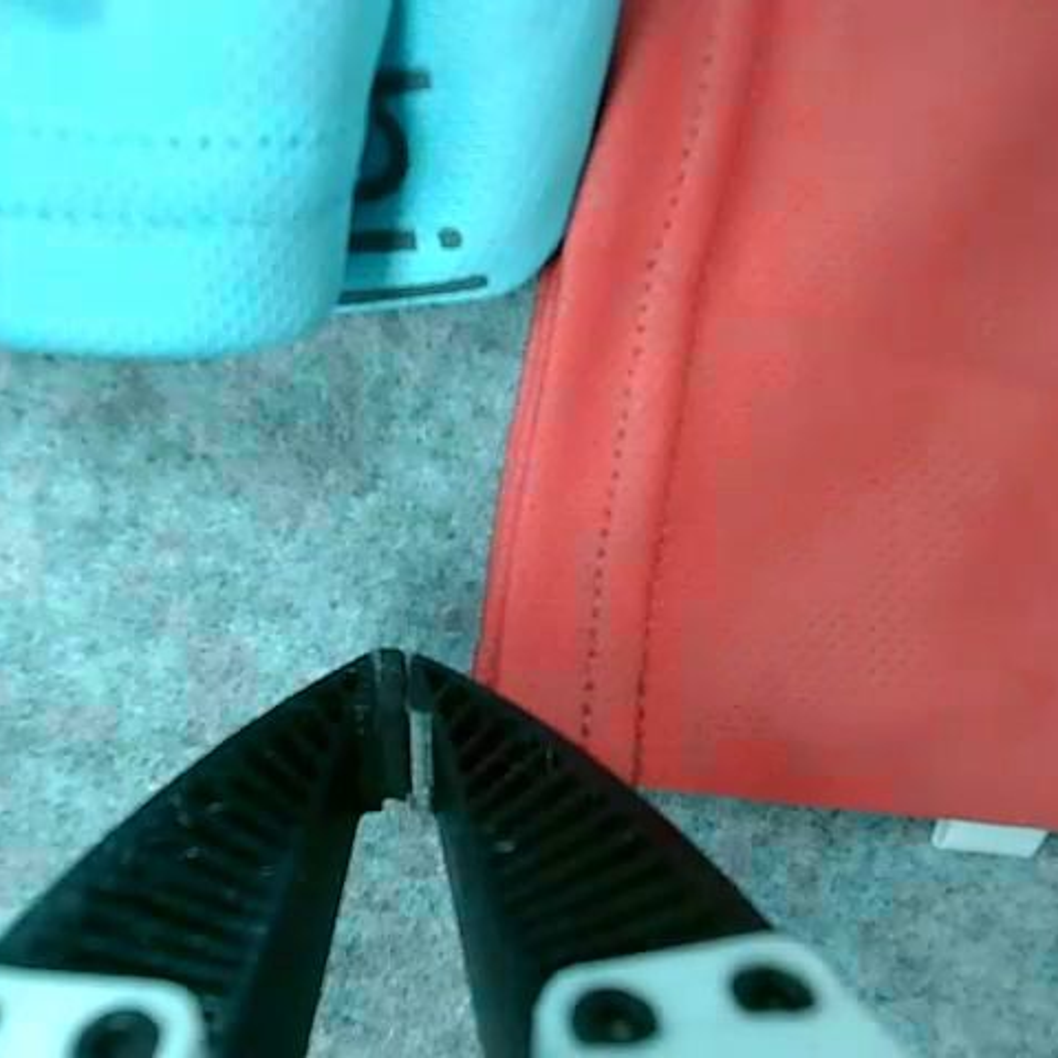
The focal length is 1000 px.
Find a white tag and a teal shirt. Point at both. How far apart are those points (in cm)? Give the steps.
White tag: at (988, 838), depth ≈ 13.8 cm
Teal shirt: at (162, 153), depth ≈ 8.7 cm
Difference in the image plane ≈ 12.4 cm
Depth difference = 13.8 − 8.7 = 5.1 cm
Straight-line distance = √(difference in the image plane² + depth difference²) = √(12.4² + 5.1²) = 13.4 cm
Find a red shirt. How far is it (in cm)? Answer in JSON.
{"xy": [869, 397], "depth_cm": 12.2}
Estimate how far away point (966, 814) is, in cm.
13.2
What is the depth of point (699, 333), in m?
0.119
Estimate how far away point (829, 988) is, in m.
0.074
